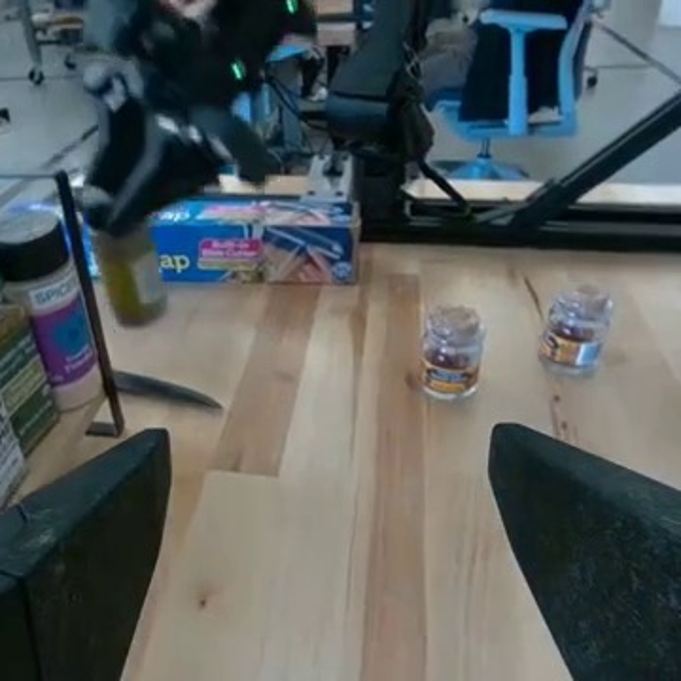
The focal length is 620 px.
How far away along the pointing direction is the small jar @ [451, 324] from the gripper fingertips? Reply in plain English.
Estimated 29.0 cm.
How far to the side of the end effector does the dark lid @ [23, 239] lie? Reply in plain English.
I'd say 13.4 cm to the left.
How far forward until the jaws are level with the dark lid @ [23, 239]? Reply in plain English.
20.9 cm along the approach axis.
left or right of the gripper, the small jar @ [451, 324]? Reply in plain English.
Right, that's it.
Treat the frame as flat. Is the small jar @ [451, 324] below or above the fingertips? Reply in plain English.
The small jar @ [451, 324] appears above the fingertips in the frame.
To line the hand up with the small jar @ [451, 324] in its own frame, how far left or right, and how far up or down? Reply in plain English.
Go 10.9 cm to the right and 6.9 cm down.
